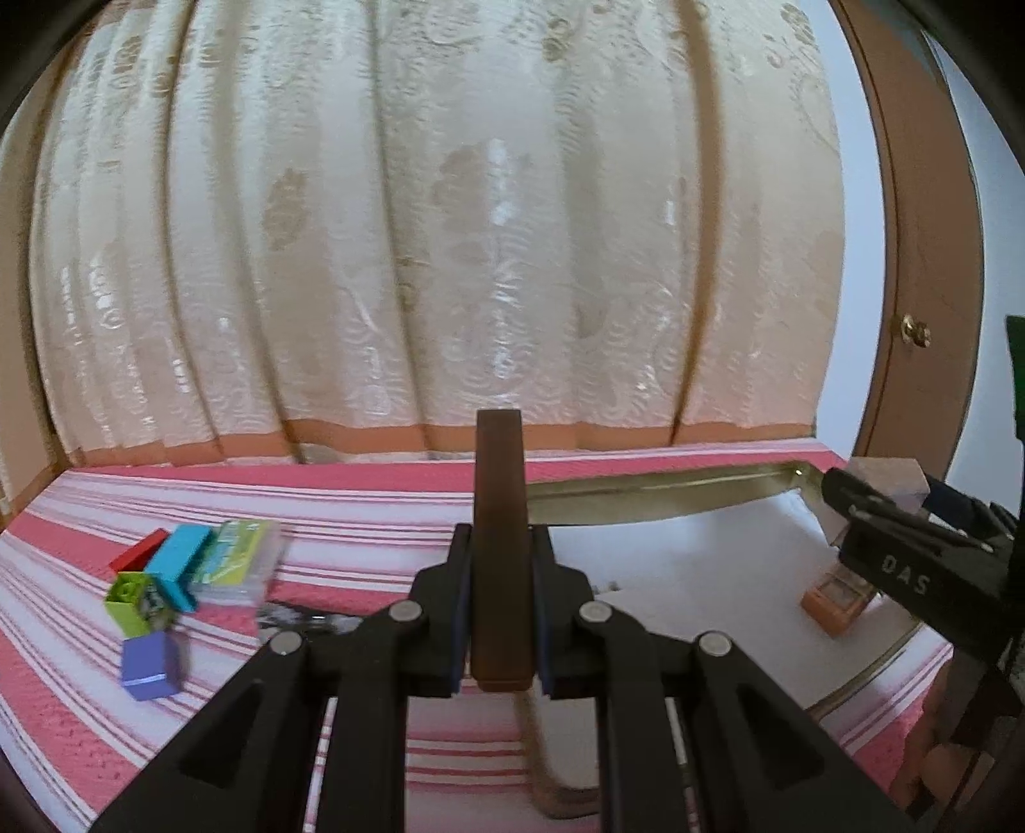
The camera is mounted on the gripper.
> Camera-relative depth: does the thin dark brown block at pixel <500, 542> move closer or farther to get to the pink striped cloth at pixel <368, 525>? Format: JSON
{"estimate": "farther"}
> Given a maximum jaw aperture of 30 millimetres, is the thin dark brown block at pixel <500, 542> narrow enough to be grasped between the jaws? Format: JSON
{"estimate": true}
